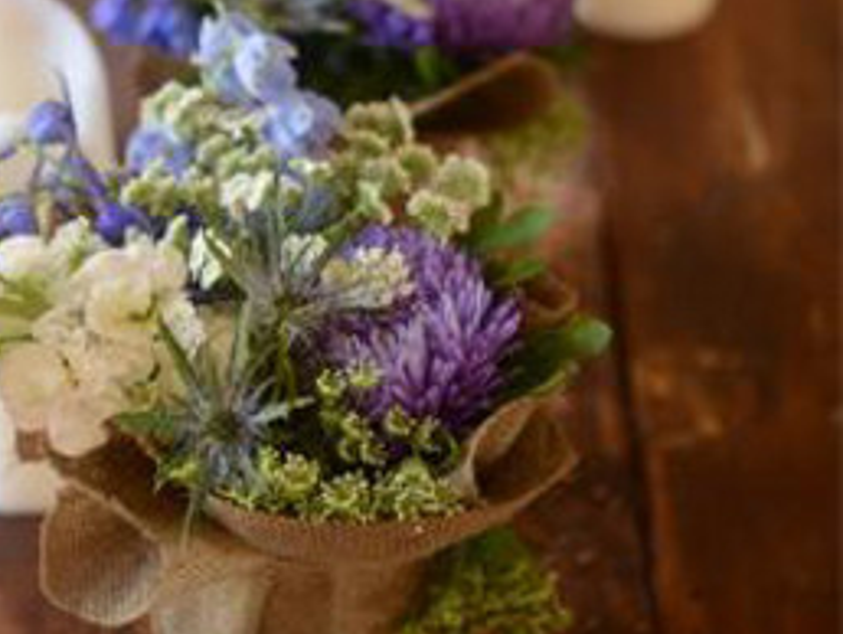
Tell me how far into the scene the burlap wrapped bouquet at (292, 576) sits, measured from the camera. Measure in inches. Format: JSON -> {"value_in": 48.2}
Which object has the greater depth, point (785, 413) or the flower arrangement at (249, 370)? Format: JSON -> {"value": "point (785, 413)"}
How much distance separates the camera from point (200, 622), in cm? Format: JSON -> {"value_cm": 125.5}
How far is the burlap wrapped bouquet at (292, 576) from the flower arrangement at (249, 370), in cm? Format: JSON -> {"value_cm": 8.7}
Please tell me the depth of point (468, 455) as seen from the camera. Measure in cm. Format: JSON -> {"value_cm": 117.5}
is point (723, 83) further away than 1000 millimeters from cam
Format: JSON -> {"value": true}
